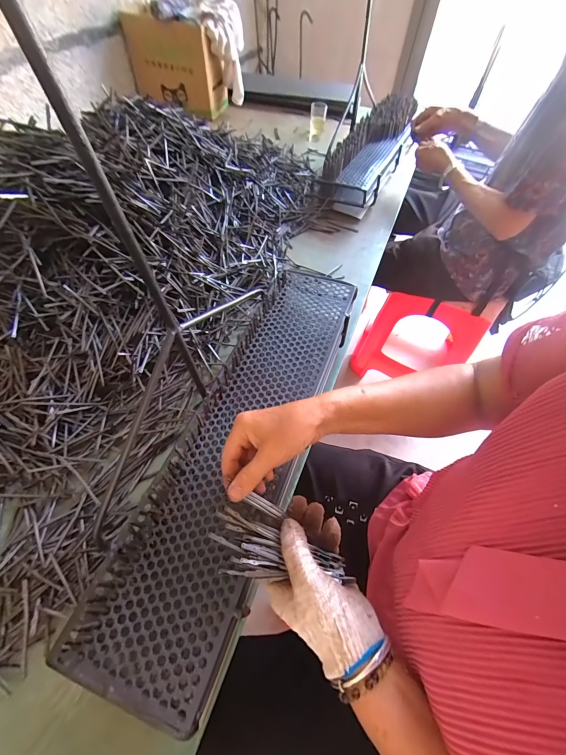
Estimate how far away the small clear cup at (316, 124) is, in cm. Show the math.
Opposite edges: (319, 101), (316, 141)
Real size ≈ 14.2 cm
Apparent size = sqrt((319 - 316)^2 + (141 - 101)^2) = 40 px
Focal length ≈ 310 px
Depth = focal length * real size / apparent size = 310 * 14.2 / 40 = 110.0 cm
